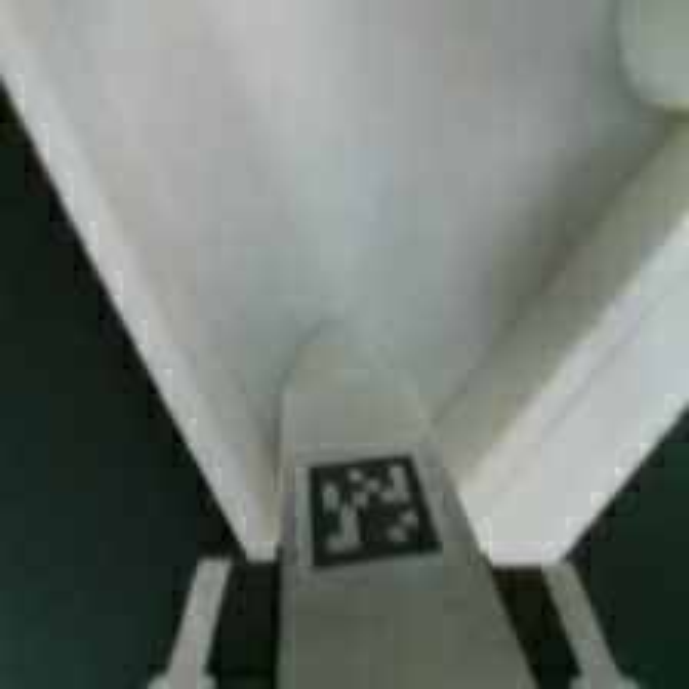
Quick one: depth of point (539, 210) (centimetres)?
approximately 14.3 centimetres

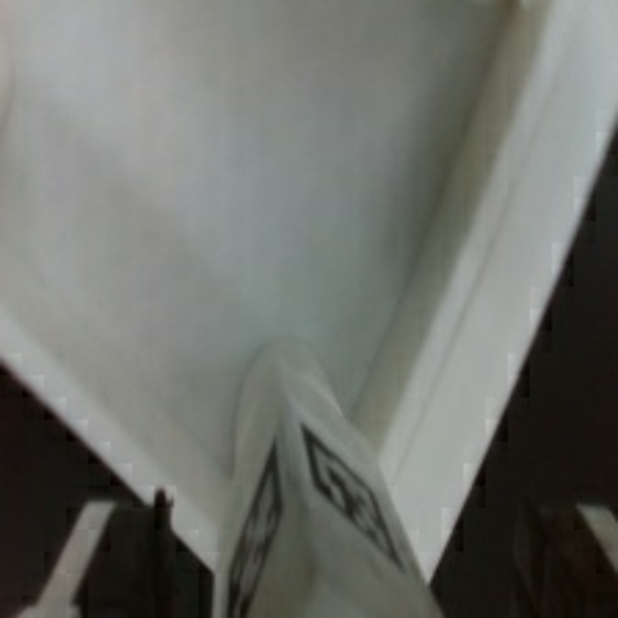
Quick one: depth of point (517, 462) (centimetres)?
approximately 16.7 centimetres

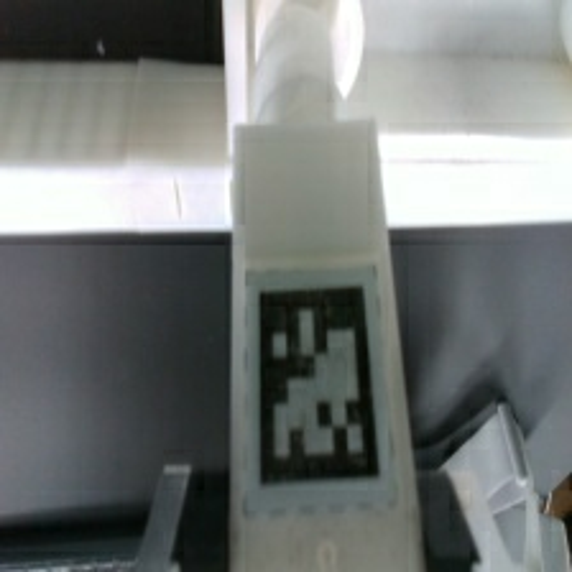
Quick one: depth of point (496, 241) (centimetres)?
approximately 22.2 centimetres

